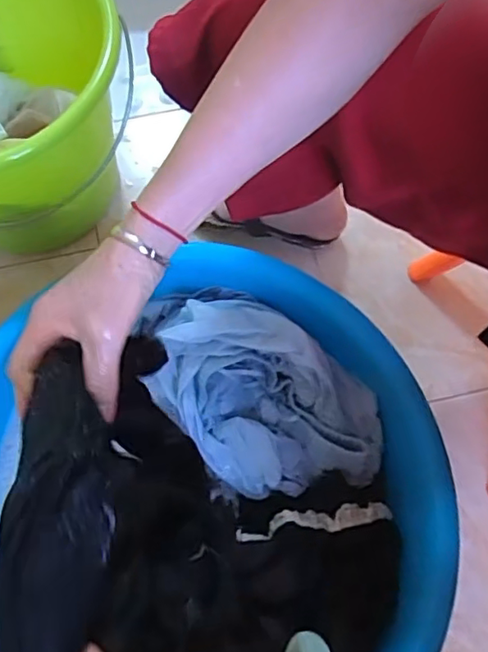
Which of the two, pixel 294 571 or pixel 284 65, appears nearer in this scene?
pixel 284 65

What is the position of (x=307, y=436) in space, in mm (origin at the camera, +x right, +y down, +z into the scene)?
(63, 110, 629)

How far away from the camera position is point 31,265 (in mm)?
778

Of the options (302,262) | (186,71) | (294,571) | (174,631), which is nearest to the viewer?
(174,631)

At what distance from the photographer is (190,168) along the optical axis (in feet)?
1.10

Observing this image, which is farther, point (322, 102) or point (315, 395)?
point (315, 395)

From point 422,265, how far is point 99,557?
655 mm

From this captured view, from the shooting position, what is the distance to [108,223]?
81.4 centimetres

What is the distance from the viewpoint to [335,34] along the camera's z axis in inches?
11.70

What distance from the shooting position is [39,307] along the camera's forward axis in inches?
14.09

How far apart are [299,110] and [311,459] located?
0.40 m

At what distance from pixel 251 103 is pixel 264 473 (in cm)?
42.0

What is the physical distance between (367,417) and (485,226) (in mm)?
241

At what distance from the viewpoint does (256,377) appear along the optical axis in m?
0.65

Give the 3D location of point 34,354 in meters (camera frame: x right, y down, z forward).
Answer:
(-0.136, 0.017, 0.362)

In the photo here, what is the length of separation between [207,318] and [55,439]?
0.32 metres

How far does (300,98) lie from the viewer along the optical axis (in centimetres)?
32.3

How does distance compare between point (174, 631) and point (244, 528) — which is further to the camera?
point (244, 528)

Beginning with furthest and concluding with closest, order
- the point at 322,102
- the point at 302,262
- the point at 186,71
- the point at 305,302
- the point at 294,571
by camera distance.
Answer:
the point at 302,262 → the point at 305,302 → the point at 294,571 → the point at 186,71 → the point at 322,102

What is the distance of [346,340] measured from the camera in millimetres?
641

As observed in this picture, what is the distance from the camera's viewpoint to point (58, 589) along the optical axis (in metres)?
0.24

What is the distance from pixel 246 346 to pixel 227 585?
0.714 ft

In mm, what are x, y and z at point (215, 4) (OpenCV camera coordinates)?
(-19, -218, 358)
